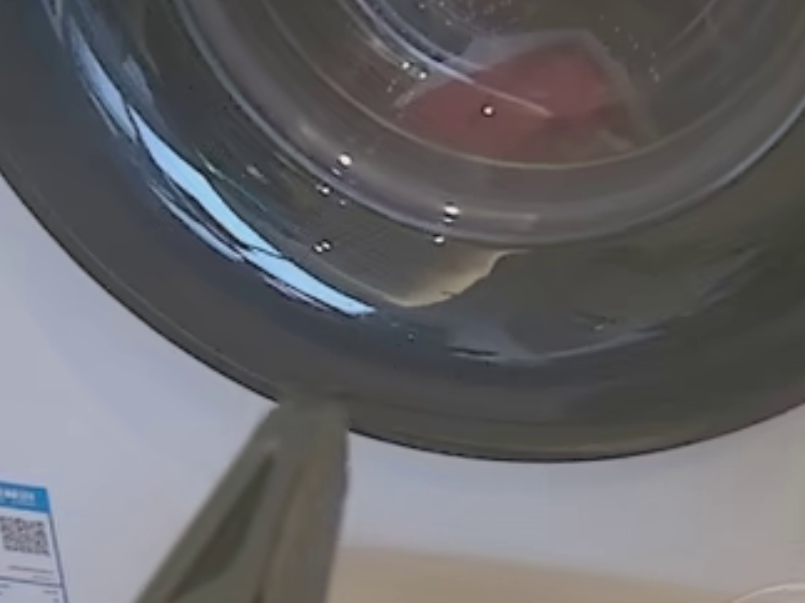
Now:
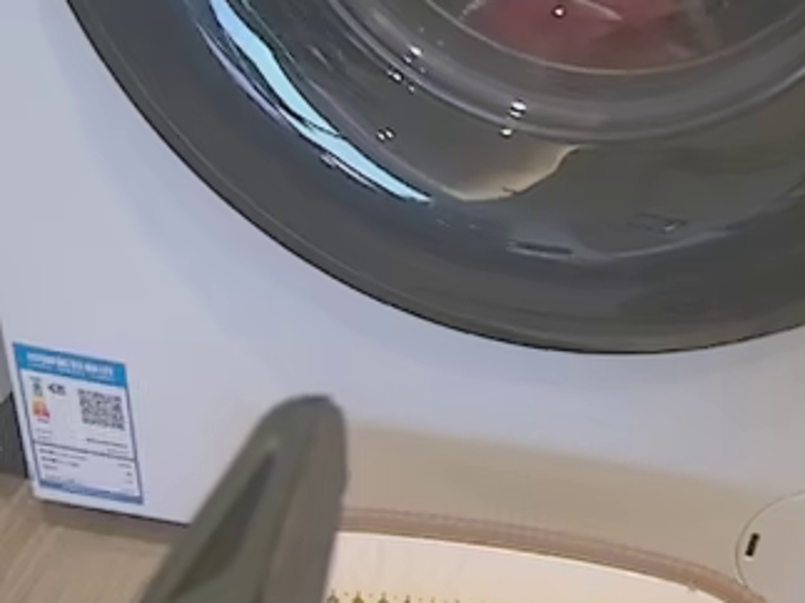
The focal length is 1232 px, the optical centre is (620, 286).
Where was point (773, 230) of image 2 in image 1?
[718, 332]
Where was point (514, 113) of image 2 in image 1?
[446, 219]
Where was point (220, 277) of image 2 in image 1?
[144, 397]
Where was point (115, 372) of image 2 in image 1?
[36, 497]
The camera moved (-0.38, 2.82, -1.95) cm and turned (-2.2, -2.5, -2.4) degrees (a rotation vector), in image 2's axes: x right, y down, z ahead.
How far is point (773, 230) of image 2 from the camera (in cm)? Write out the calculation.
In image 1: (718, 332)
Lens distortion: small
Corrected for the turn = (718, 332) rotated by (2.2, 2.5, 2.4) degrees = (771, 290)
Parallax in y = 290 - 230 = 60 px
Pixels from centre = 290 - 286 = 4 px
Depth = (focal length · move down - pixels from centre · move ahead) / parallax = (1232 · 2.82 - 4 · (-1.95)) / 60 = (3474.24 - (-7.8)) / 60 = 3482.04 / 60 = 58.0 cm
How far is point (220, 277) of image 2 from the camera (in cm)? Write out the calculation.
In image 1: (144, 397)
Lens distortion: small
Corrected for the turn = (144, 397) rotated by (2.2, 2.5, 2.4) degrees = (203, 330)
Parallax in y = 330 - 277 = 53 px
Pixels from centre = 330 - 286 = 44 px
Depth = (focal length · move down - pixels from centre · move ahead) / parallax = (1232 · 2.82 - 44 · (-1.95)) / 53 = (3474.24 - (-85.8)) / 53 = 3560.04 / 53 = 67.2 cm
